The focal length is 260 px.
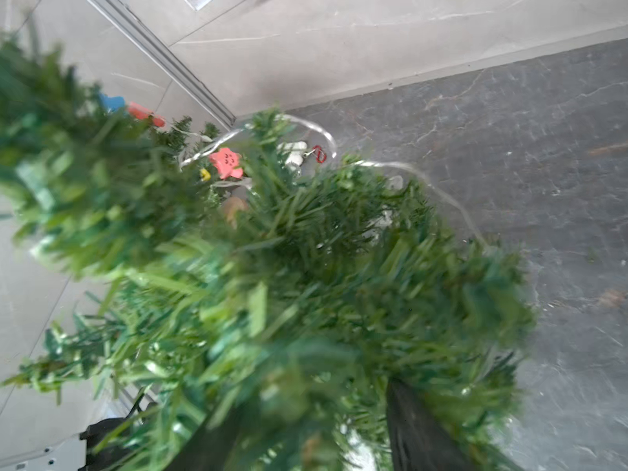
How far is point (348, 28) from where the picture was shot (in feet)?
1.600

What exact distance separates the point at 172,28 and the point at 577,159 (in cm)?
82.8

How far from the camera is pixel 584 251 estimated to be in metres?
0.289

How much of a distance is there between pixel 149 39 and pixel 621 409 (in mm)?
1033

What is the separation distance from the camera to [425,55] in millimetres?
482

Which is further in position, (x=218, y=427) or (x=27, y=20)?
(x=27, y=20)

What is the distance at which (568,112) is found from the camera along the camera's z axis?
344 millimetres

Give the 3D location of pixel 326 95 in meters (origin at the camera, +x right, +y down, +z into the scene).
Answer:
(0.030, -0.314, 0.633)

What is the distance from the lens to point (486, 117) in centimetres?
40.1

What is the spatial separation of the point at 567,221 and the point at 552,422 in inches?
8.21

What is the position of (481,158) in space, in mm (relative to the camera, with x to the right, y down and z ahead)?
(251, -107, 385)

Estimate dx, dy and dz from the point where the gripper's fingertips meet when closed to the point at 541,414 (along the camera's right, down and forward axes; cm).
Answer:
(23.3, 12.3, 17.0)

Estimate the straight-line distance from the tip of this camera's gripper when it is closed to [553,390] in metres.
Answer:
0.317

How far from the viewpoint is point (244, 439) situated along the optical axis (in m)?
0.079

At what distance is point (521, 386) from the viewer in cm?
28.0

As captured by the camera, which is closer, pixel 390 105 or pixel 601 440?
pixel 601 440

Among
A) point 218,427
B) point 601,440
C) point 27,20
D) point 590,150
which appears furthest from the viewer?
point 27,20

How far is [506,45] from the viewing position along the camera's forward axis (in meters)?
0.416

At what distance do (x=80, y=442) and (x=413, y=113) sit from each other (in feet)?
2.430

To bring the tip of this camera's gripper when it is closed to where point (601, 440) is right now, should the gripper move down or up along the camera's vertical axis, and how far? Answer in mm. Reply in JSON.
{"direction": "down", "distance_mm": 130}

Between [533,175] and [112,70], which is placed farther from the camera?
[112,70]

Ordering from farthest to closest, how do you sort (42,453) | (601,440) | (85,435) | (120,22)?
(120,22), (85,435), (42,453), (601,440)

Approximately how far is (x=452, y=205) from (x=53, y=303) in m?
0.839

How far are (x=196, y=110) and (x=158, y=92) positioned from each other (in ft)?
0.347

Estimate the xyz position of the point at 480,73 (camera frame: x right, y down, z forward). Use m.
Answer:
(0.280, -0.252, 0.432)

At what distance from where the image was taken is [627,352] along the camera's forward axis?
0.248m

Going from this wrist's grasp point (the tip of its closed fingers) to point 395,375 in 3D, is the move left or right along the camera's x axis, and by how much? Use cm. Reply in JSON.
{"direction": "right", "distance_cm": 2.7}
